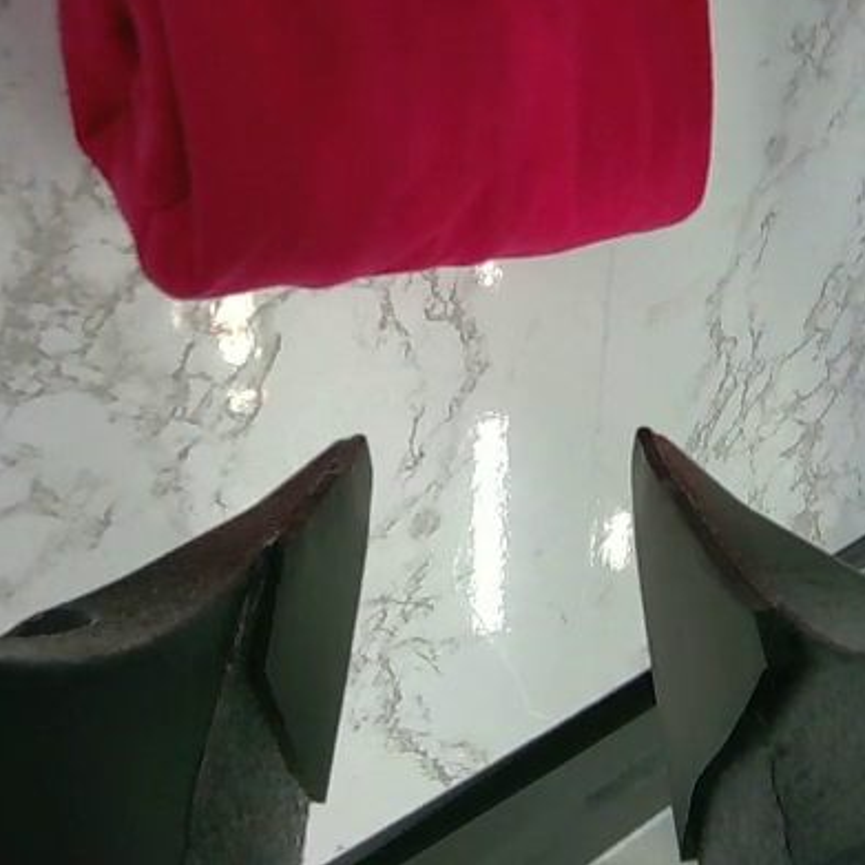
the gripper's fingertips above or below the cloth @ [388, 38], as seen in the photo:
Below.
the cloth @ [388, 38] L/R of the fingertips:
Left.
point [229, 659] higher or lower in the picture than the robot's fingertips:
Lower.
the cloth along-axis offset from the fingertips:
0.060 meters.
